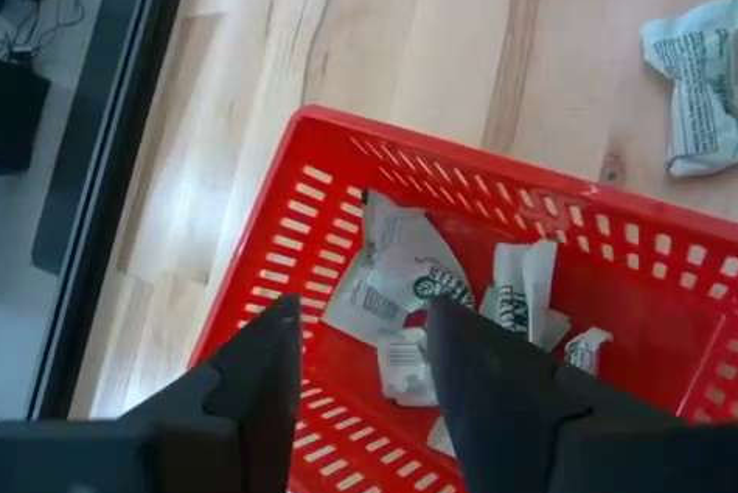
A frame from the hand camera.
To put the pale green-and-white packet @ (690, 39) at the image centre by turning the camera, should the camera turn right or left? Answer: right
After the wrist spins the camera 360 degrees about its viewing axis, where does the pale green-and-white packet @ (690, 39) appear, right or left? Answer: right
